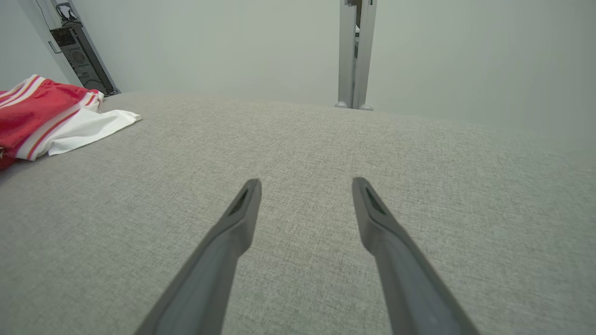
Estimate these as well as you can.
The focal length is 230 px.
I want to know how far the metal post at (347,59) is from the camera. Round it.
57 cm.

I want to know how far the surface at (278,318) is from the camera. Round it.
12 cm.

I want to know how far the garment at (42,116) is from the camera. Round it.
27 cm.

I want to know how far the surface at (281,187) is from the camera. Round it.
20 cm.

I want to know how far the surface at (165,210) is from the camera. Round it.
19 cm.

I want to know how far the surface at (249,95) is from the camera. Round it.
75 cm.

